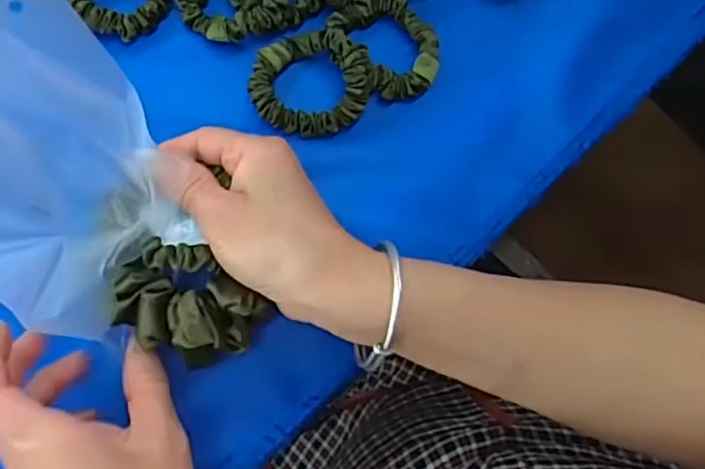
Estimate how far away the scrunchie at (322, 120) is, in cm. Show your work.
Endpoints: (247, 83), (373, 83)
Physical span ≈ 7.2 cm
Apparent span = 373 - 247 = 126 px
Focal length ≈ 630 px
Distance from the camera = focal length × physical span / apparent span = 630 × 7.2 / 126 = 36.0 cm
